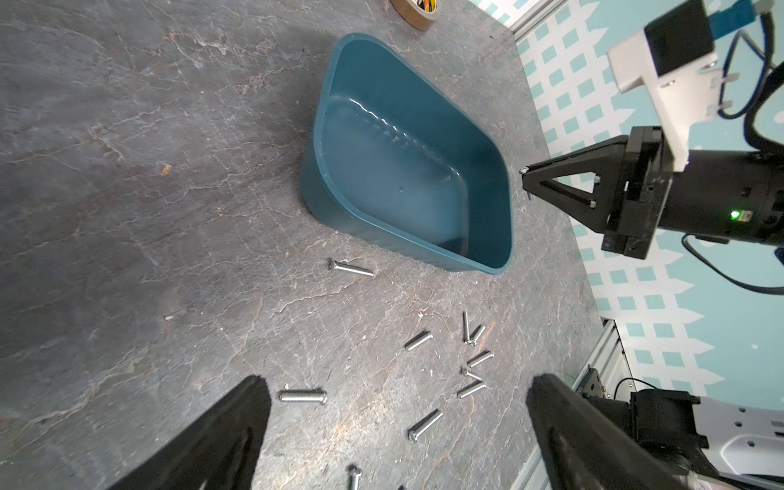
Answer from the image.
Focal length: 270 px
Depth aside, aligning with the screw at (428,421) needs a move of three centimetres right and seventeen centimetres down.
For a straight-on approach to the dark teal storage box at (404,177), shift the end effector one centimetre right and zero centimetres up.
